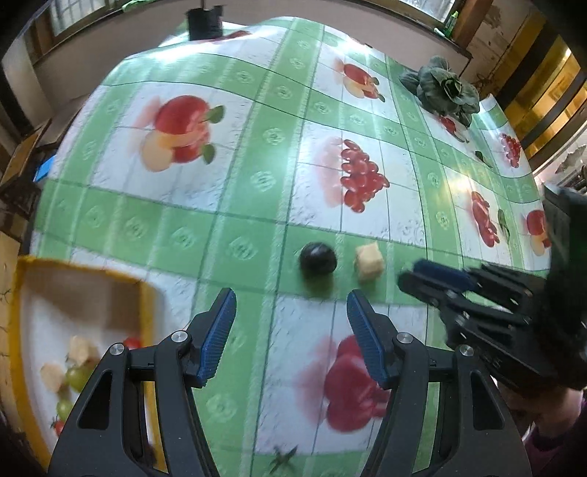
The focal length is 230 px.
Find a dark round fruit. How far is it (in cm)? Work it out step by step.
Pixel: (316, 257)
Opposite edges: (299, 258), (336, 258)
Size in pixels = 336 - 299 = 37 px
Real size ≈ 2.7 cm
Distance = focal length × real size / size in pixels = 230 × 2.7 / 37 = 16.8 cm
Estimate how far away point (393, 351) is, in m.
0.07
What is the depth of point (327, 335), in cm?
16.2
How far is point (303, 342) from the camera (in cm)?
15.8
